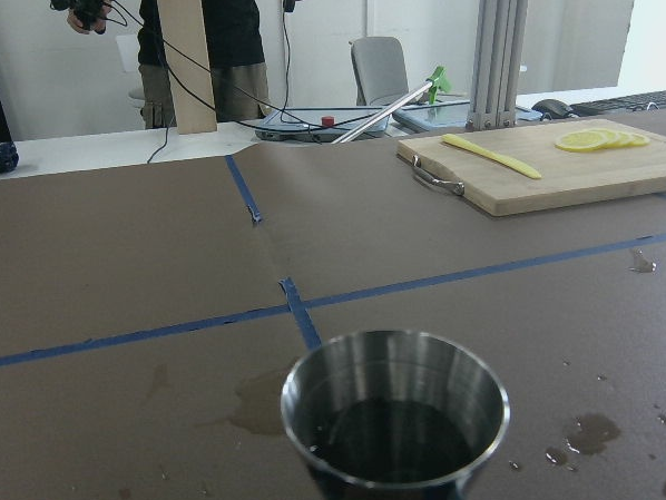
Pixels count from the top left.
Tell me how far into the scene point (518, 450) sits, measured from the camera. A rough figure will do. 24 centimeters
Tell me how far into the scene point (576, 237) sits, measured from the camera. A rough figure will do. 45 centimeters
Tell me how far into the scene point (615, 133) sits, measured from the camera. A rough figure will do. 64 centimeters
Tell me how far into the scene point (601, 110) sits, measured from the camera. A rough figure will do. 128 centimeters
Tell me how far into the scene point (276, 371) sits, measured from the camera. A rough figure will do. 30 centimeters
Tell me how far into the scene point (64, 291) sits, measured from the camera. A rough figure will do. 39 centimeters
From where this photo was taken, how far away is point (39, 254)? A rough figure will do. 45 centimeters
